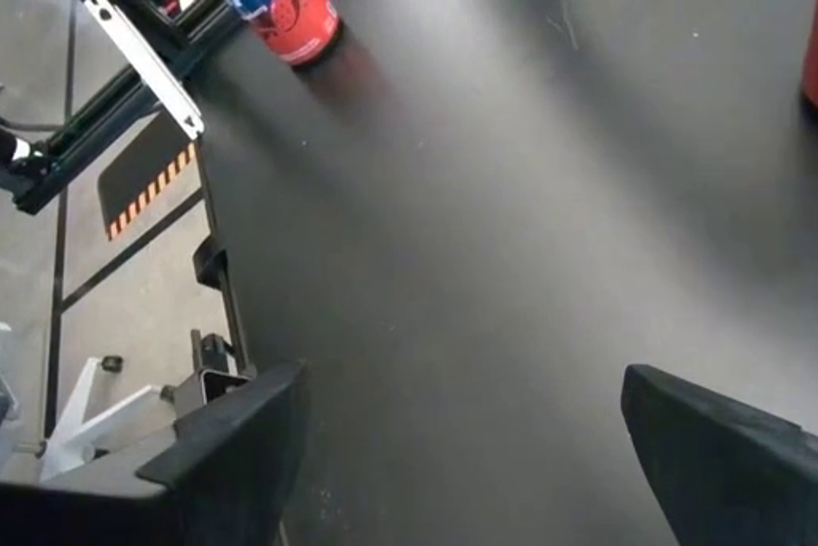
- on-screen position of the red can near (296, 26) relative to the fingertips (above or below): Above
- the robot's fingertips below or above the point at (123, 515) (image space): Above
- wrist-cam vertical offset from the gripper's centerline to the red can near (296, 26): 11.2cm up
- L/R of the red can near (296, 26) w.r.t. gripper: Left
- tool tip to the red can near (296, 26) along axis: 37.9cm
